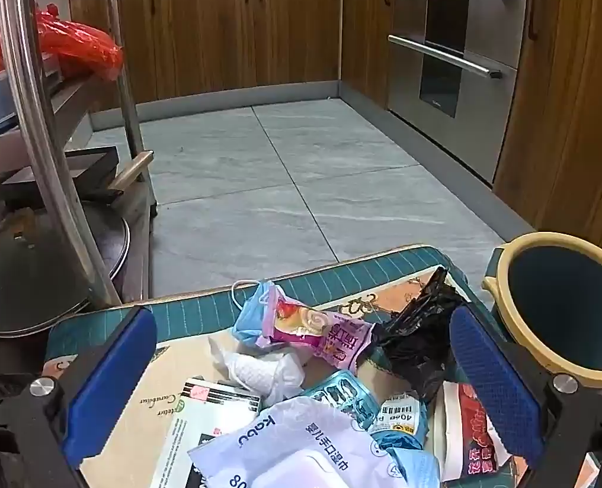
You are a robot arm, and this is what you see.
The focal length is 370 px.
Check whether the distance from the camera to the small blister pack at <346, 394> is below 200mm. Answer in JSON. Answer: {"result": false}
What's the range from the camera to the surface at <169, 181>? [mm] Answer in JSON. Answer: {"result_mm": 1094}
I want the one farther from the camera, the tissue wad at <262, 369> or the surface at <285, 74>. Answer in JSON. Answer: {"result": "surface at <285, 74>"}
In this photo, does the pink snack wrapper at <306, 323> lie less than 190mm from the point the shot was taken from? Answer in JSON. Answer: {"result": false}
